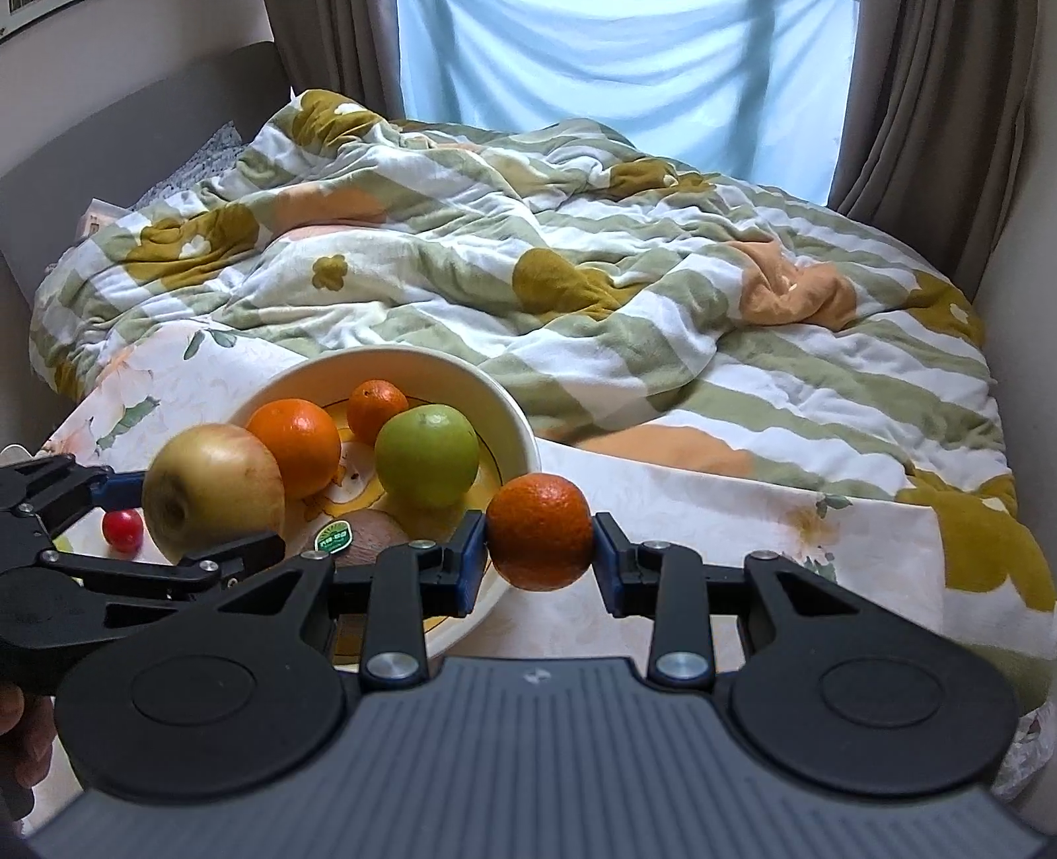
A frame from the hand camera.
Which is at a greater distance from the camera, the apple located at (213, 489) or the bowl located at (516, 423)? the bowl
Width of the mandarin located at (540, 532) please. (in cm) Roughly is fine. 3 centimetres
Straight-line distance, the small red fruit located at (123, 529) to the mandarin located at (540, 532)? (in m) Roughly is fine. 0.27 metres
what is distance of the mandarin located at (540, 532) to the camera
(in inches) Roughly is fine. 5 inches
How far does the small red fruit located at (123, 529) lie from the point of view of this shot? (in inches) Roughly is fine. 8 inches
